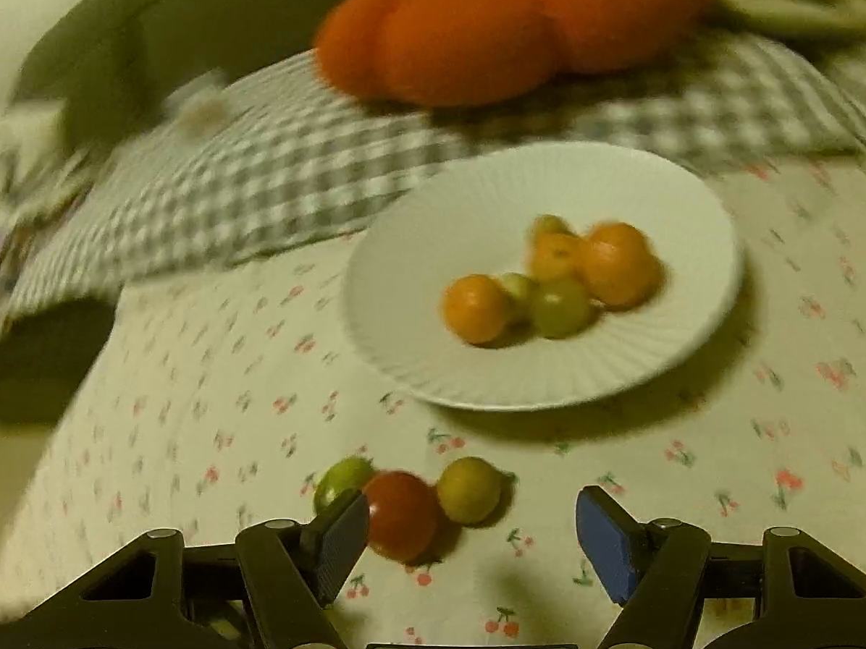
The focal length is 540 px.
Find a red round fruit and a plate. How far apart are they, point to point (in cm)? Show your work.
Red round fruit: at (402, 503), depth ≈ 21.5 cm
Plate: at (466, 223), depth ≈ 33.6 cm
Offset across the image ≈ 15.0 cm
Depth offset = 33.6 - 21.5 = 12.1 cm
Straight-line distance = sqrt(offset across the image^2 + depth offset^2) = sqrt(15.0^2 + 12.1^2) = 19.3 cm
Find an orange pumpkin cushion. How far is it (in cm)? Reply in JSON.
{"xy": [482, 30], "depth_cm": 31.2}
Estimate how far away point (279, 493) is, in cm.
27.4
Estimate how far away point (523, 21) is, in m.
0.308
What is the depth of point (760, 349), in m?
0.241
